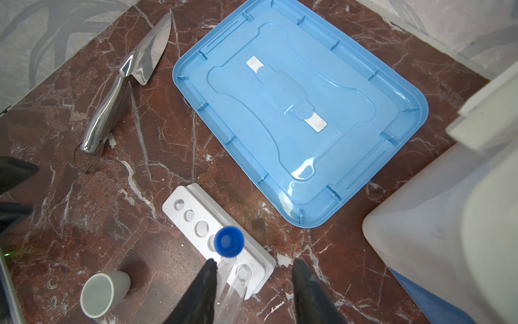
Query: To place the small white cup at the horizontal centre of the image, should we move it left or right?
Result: right
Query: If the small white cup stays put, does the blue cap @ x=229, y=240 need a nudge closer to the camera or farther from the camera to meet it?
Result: farther
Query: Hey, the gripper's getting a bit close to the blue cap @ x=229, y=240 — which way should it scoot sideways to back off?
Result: right
